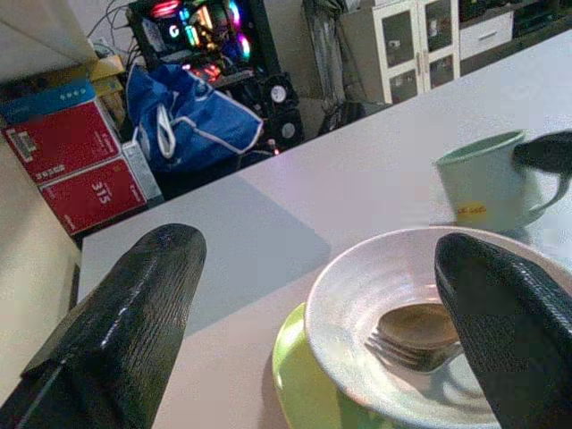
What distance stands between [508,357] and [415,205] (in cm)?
38.3

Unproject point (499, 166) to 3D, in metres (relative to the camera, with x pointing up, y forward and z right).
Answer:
(0.040, 0.308, 0.176)

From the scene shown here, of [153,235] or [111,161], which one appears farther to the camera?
[111,161]

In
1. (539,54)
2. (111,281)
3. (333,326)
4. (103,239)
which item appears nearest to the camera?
(111,281)

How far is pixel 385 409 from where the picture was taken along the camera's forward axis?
165 mm

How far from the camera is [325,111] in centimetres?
95.7

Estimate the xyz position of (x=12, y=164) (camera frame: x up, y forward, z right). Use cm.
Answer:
(7.8, 57.0, -43.8)

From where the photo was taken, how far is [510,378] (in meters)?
0.07

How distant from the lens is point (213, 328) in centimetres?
34.3

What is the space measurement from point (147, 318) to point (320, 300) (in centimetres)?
19.7

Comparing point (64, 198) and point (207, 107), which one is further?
point (207, 107)

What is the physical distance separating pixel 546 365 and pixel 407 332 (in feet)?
0.64

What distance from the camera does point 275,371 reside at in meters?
0.27

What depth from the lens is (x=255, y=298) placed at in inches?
14.37

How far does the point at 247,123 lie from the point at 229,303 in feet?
1.84

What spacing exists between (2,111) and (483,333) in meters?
0.79

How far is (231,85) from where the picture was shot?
103.0cm

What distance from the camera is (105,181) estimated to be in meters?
0.68

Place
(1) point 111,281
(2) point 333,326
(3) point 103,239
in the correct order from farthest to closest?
(3) point 103,239 > (2) point 333,326 > (1) point 111,281

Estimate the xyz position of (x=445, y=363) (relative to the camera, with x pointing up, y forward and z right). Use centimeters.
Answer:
(-9.3, 22.7, 9.7)

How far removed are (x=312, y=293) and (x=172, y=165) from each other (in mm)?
604

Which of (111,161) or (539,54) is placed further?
(539,54)

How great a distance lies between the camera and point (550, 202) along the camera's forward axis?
30.9 centimetres
